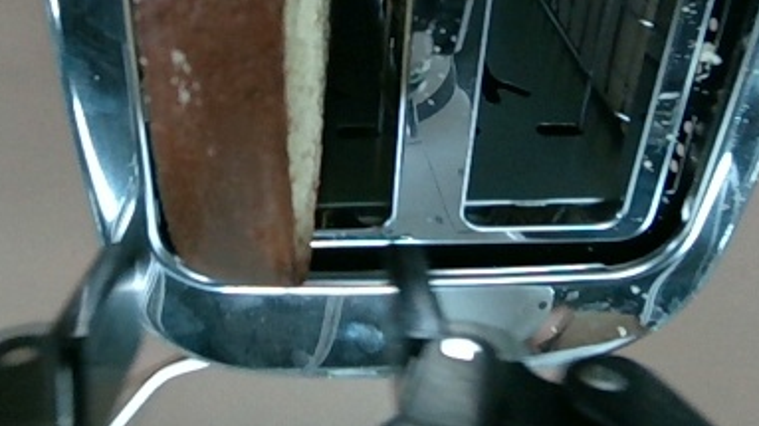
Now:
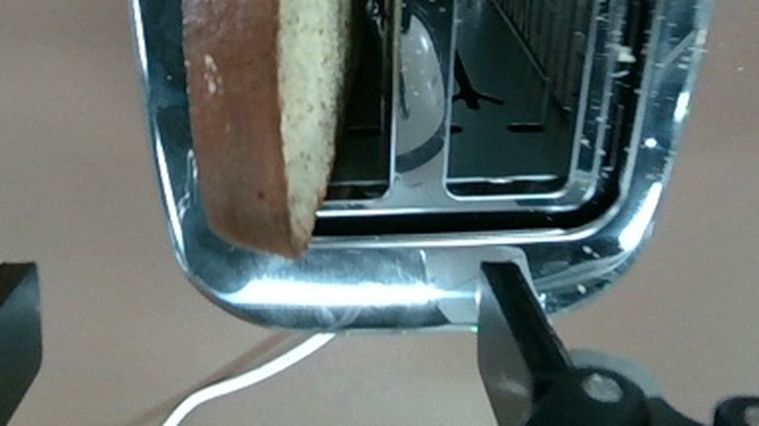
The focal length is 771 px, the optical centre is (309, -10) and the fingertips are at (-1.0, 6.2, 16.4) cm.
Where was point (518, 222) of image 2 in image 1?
[552, 256]
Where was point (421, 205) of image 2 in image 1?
[433, 234]
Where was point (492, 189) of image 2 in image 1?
[522, 215]
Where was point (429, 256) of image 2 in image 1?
[441, 297]
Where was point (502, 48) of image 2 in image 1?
[522, 19]
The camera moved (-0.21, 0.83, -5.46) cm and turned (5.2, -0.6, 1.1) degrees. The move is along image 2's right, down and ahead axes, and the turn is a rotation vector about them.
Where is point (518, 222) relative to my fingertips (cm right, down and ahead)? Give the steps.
Same point in image 1: (552, 256)
Lens distortion: small
Without the rotation = (552, 256) rotated by (-5.2, 0.6, -1.1) degrees = (576, 333)
Parallax in y = 333 - 222 = 111 px
Pixels from centre = 333 - (-10) = 343 px
Depth = (focal length * move down - pixels from centre * move ahead) / parallax = (771 * 0.83 - 343 * (-5.46)) / 111 = (639.93 - (-1872.78)) / 111 = 2512.71 / 111 = 22.6 cm
Right of the camera = (x - centre x) * depth / focal length = (518 - 309) * 22.6 / 771 = 6.1 cm
Down from the camera = (y - centre y) * depth / focal length = (222 - (-10)) * 22.6 / 771 = 6.8 cm
Offset = (right, down, depth) - fingertips = (6.1, 6.8, 22.6) - (-1.0, 6.2, 16.4) = (7.1, 0.6, 6.2) cm
Between the fingers? no
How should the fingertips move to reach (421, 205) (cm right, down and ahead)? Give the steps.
Same point in image 1: (433, 234)
Lens distortion: small
Without the rotation = (433, 234) rotated by (-5.2, 0.6, -1.1) degrees = (451, 311)
Parallax in y = 311 - 205 = 106 px
Pixels from centre = 311 - (-10) = 321 px
Depth = (focal length * move down - pixels from centre * move ahead) / parallax = (771 * 0.83 - 321 * (-5.46)) / 106 = (639.93 - (-1752.66)) / 106 = 2392.59 / 106 = 22.6 cm
Right of the camera = (x - centre x) * depth / focal length = (421 - 309) * 22.6 / 771 = 3.3 cm
Down from the camera = (y - centre y) * depth / focal length = (205 - (-10)) * 22.6 / 771 = 6.3 cm
Offset = (right, down, depth) - fingertips = (3.3, 6.3, 22.6) - (-1.0, 6.2, 16.4) = (4.3, 0.1, 6.2) cm
Between the fingers? no
